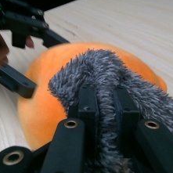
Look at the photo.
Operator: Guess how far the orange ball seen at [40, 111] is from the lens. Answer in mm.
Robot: 125 millimeters.
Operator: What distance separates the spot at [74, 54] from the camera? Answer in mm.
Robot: Approximately 157 millimeters.
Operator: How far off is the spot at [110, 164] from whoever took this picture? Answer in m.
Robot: About 0.076 meters from the camera.
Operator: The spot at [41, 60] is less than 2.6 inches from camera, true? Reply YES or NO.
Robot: NO
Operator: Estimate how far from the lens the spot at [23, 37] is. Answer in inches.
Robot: It's about 8.3 inches away.
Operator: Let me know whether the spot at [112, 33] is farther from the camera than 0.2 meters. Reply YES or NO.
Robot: YES
